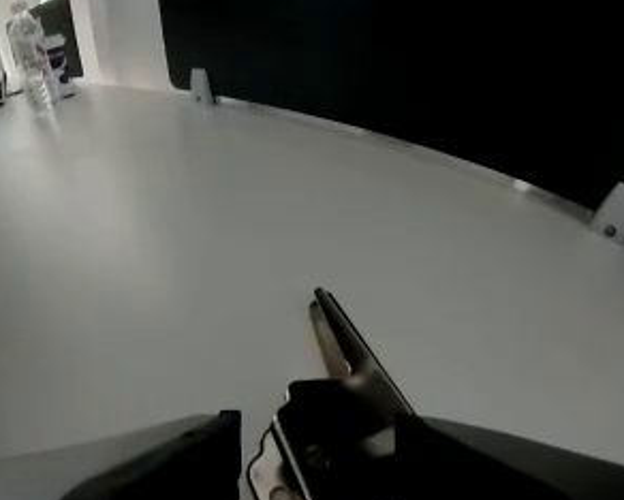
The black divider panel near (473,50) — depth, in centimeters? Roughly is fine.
about 28 cm
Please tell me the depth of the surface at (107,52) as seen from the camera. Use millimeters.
about 709 mm
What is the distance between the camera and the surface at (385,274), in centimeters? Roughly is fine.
about 23 cm
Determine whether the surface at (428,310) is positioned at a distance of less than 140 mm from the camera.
no
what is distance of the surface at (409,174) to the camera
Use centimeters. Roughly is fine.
about 35 cm
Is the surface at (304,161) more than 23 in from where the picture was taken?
no
